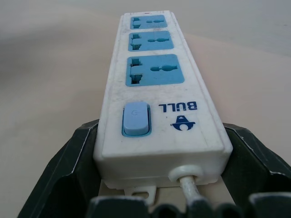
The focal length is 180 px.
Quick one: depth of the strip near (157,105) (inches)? Maybe 3.4 in.
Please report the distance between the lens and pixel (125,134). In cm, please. About 7.4 cm from the camera.
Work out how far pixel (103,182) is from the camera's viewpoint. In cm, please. Roughly 9.4 cm.
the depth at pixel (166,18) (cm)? It's roughly 16.8 cm from the lens.
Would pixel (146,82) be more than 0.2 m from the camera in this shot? No.
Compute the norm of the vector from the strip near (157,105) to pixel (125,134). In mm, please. roughly 22 mm
